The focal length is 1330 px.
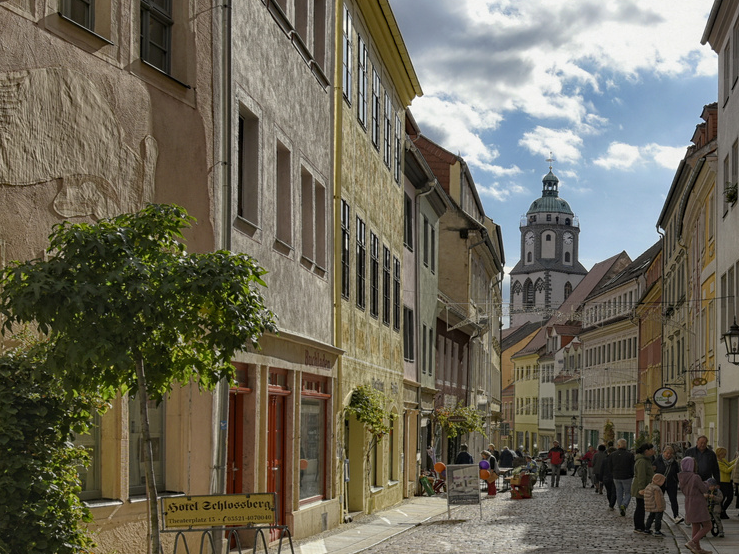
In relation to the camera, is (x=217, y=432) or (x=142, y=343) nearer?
(x=142, y=343)

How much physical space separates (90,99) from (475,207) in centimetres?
4685

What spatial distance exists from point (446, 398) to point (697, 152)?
12.9m

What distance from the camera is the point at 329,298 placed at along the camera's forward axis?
2341cm

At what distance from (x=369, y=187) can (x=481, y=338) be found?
37.7 metres

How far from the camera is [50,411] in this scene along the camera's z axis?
11.5m

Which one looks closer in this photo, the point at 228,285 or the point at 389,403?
the point at 228,285

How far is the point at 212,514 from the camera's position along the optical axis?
33.2 ft

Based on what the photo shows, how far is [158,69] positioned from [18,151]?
3241 millimetres

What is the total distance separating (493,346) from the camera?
74374 mm

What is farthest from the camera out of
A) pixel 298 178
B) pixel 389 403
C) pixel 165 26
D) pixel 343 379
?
pixel 389 403

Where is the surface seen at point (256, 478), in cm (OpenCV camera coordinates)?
(-153, 277, 1847)

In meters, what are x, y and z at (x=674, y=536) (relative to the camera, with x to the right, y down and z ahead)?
(4.90, 4.19, 20.93)

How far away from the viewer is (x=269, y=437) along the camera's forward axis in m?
19.7

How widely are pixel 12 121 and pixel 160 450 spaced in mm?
4614

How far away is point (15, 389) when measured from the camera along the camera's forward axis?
1147cm

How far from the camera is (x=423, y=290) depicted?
38897 mm

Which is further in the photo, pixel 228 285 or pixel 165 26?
pixel 165 26

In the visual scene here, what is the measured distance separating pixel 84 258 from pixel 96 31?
521 cm

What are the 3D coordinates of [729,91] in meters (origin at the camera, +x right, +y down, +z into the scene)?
(10.20, -5.29, 36.98)

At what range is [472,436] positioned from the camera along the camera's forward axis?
60.4 meters

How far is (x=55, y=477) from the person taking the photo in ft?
37.8

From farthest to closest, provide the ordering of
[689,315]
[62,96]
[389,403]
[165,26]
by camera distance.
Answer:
[689,315]
[389,403]
[165,26]
[62,96]
